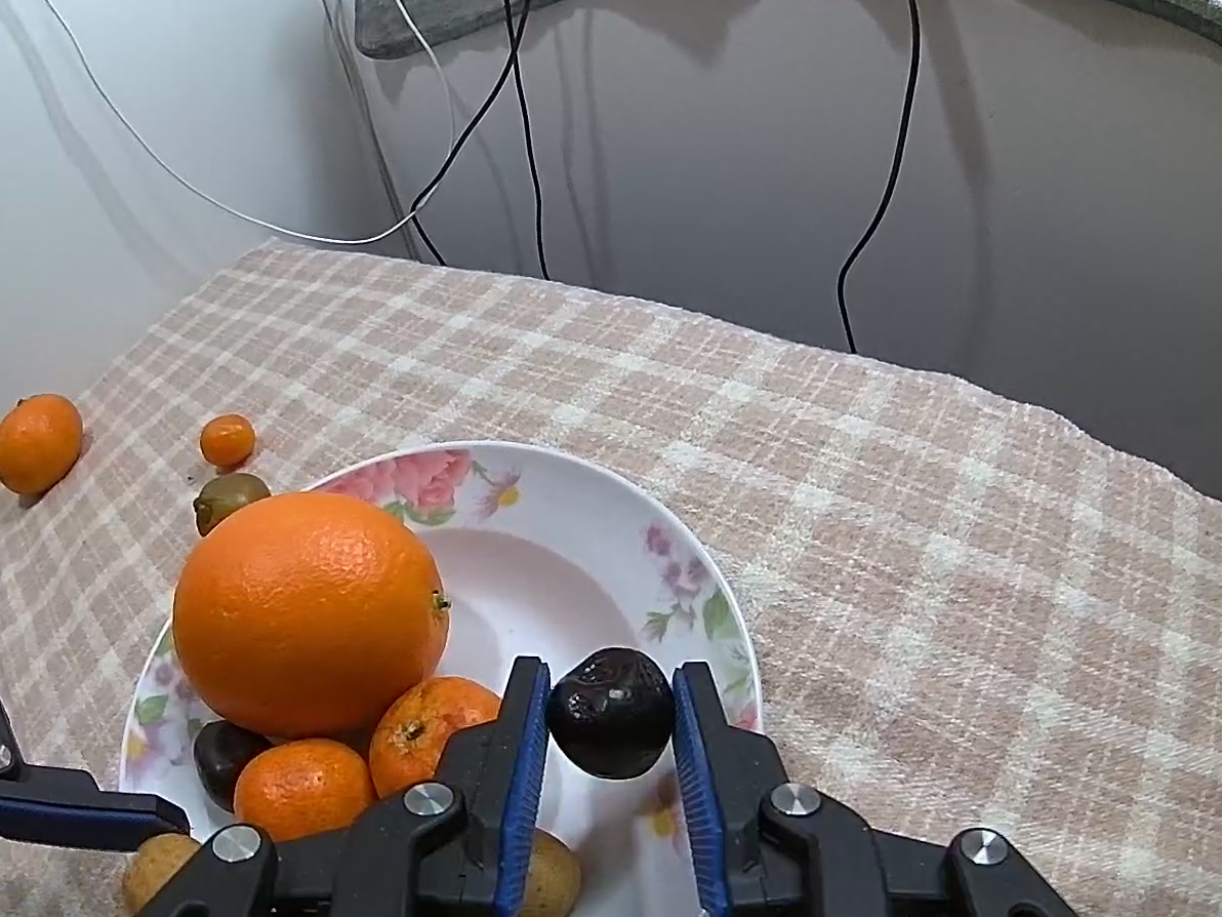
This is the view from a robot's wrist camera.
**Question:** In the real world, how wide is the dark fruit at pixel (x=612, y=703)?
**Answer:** Somewhere near 2.4 cm.

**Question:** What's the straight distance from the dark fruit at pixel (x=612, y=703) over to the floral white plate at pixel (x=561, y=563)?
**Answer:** It's about 7.1 cm.

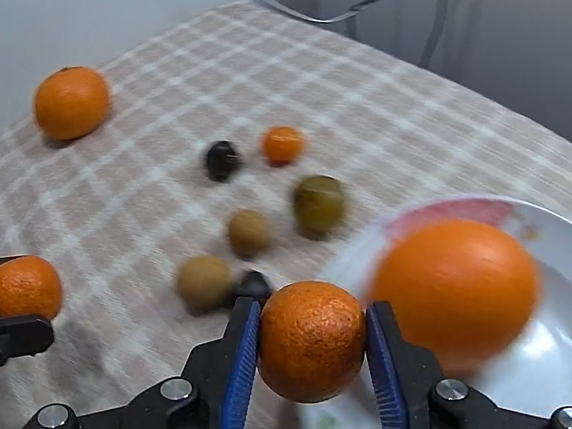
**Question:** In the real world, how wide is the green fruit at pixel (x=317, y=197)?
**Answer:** Somewhere near 2.9 cm.

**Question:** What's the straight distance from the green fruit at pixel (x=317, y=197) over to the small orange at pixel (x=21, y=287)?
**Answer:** It's about 15.5 cm.

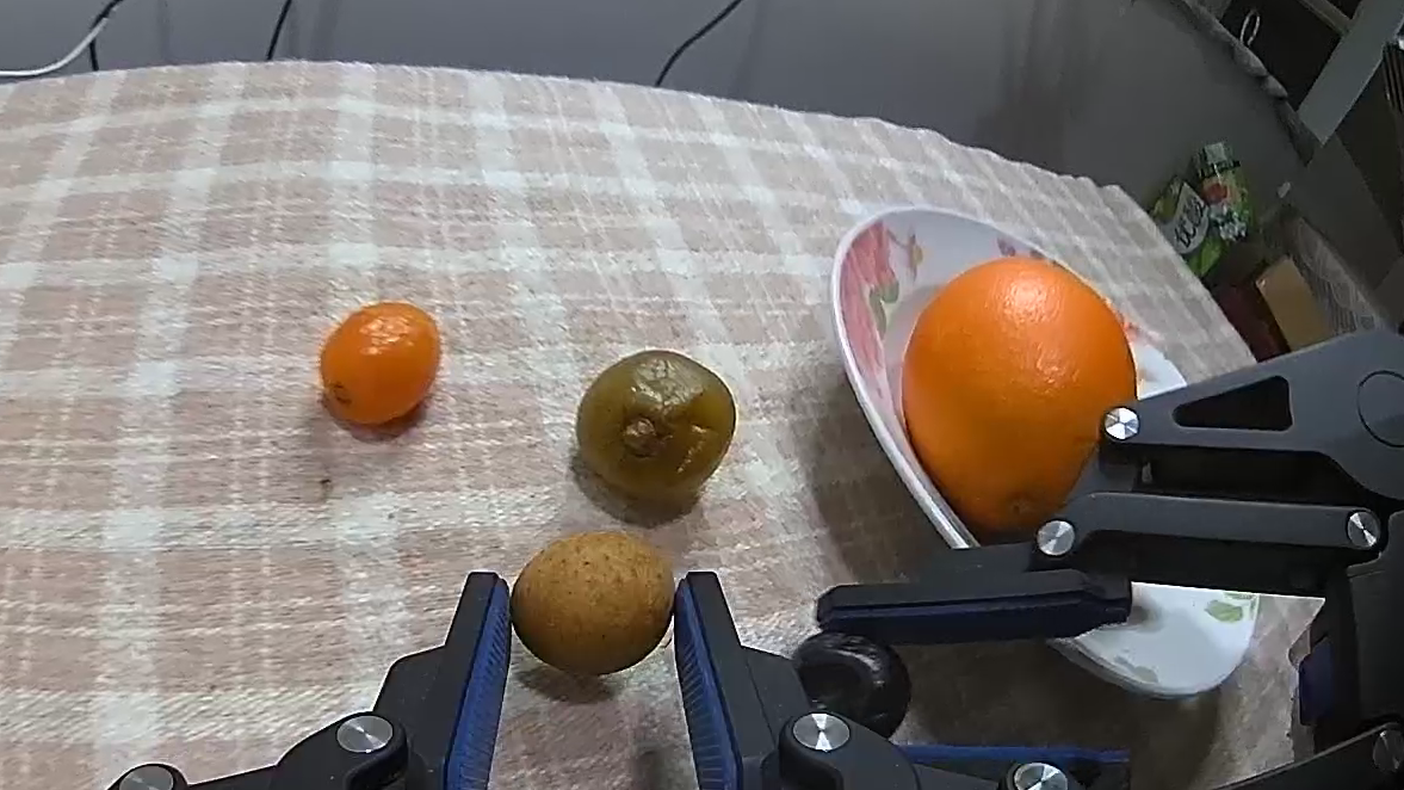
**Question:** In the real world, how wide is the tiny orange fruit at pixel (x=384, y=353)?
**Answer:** Somewhere near 2.5 cm.

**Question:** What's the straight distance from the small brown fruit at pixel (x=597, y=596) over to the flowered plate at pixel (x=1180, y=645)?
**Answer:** It's about 16.5 cm.

